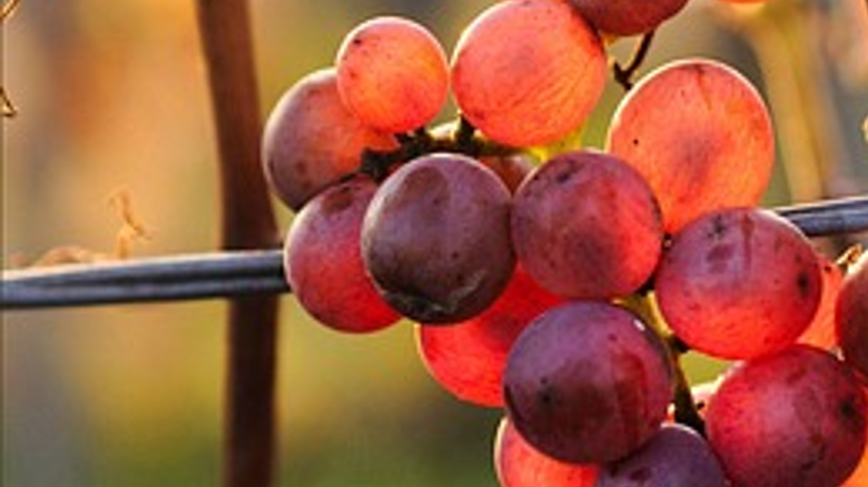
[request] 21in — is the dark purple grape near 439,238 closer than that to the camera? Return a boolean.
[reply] True
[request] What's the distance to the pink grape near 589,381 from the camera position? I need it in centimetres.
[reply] 30.3
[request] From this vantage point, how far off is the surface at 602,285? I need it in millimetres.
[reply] 308
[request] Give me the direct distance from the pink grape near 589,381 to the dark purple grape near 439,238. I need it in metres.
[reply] 0.019
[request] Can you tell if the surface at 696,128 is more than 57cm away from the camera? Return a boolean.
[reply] False
